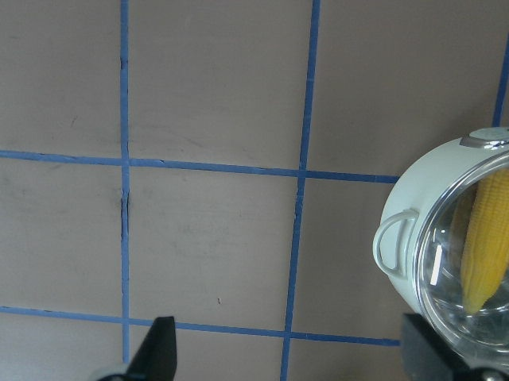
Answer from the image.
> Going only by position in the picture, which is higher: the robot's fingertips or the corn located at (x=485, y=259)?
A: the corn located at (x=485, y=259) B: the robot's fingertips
A
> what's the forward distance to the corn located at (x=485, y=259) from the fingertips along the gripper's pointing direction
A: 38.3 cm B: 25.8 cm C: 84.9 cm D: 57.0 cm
B
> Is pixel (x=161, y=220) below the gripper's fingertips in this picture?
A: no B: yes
A
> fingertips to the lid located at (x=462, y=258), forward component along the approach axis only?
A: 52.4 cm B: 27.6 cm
B
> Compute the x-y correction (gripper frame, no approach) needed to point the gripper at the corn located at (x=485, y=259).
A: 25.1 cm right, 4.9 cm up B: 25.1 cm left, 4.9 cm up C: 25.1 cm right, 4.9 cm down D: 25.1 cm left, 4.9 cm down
C
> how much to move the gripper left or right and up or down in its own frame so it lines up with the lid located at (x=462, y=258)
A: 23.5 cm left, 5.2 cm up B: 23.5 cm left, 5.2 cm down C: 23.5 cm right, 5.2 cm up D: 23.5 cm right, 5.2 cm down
D
